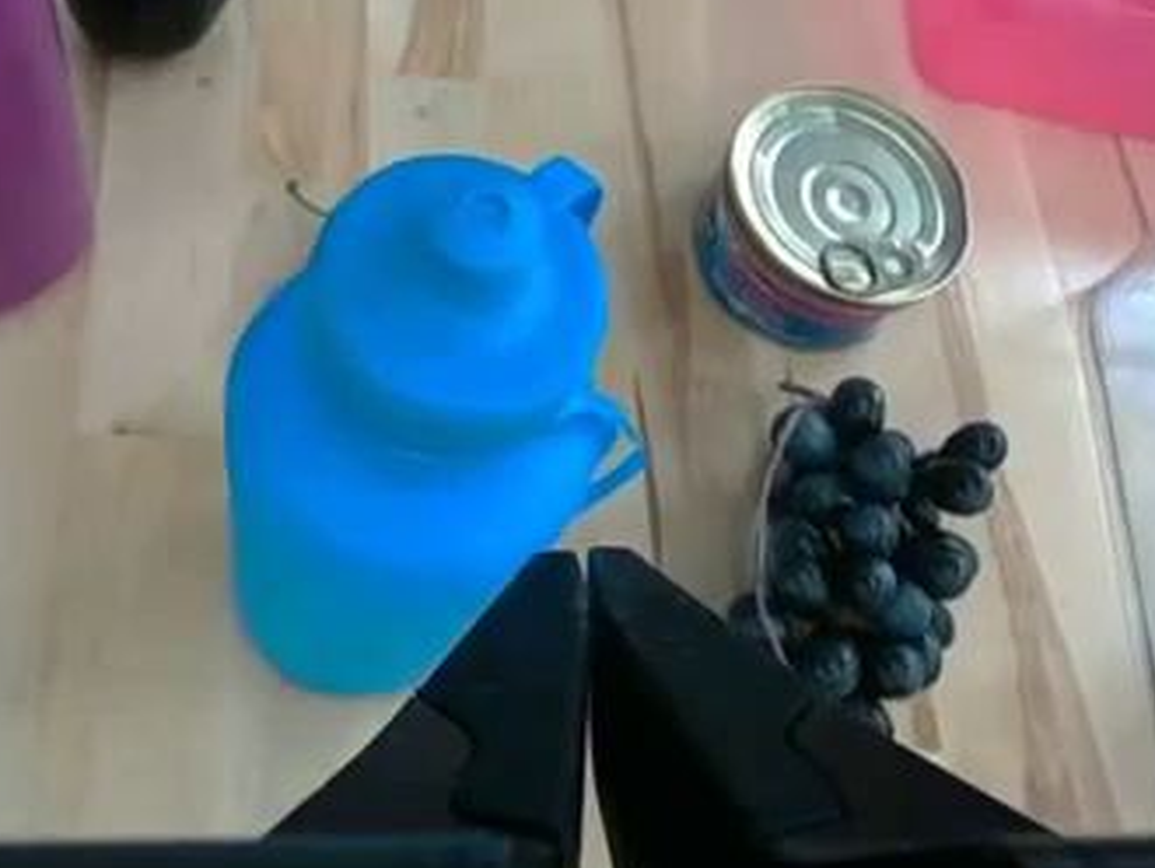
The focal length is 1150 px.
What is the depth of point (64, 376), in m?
0.34
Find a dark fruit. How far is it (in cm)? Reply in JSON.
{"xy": [981, 442], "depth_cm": 35.4}
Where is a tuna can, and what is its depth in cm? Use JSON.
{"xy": [834, 218], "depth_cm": 37.4}
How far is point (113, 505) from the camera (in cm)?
32.9
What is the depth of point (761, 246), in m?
0.36
